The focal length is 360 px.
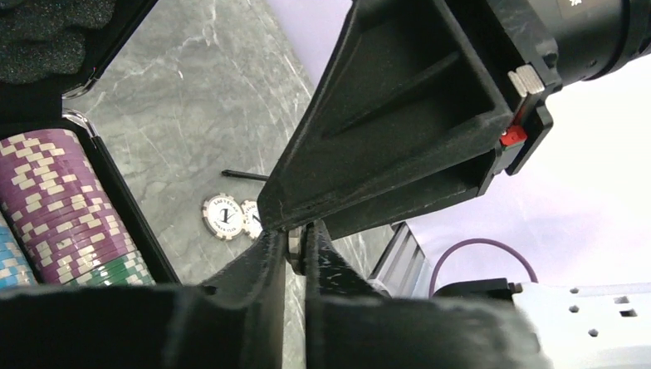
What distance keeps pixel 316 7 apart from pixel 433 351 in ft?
1.997

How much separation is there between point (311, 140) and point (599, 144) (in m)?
0.498

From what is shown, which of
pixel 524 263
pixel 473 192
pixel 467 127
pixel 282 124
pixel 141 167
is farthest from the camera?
pixel 524 263

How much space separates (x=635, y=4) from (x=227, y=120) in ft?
0.984

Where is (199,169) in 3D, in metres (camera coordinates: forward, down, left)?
(0.289, -0.012, 0.103)

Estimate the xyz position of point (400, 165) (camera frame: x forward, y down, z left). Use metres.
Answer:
(0.106, -0.005, -0.022)

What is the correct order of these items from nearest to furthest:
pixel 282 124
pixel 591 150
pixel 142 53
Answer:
pixel 142 53 < pixel 282 124 < pixel 591 150

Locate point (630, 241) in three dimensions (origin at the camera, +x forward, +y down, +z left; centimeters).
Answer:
(48.2, 7.5, -40.4)

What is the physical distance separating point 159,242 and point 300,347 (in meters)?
0.212

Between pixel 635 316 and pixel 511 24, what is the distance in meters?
0.246

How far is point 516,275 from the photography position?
1.827 ft

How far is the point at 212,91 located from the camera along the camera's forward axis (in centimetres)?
34.5

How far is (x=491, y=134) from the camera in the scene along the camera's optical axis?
3.87 inches

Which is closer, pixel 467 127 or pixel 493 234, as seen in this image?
pixel 467 127

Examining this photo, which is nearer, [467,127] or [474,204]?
[467,127]

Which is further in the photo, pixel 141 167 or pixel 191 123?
pixel 191 123

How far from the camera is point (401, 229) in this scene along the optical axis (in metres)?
0.591

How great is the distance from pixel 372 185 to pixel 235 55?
35.0cm

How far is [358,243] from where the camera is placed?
17.94 inches

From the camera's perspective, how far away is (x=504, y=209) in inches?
21.20

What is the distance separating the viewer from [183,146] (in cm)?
28.6

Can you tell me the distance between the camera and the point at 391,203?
0.154 m

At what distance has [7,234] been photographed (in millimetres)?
135
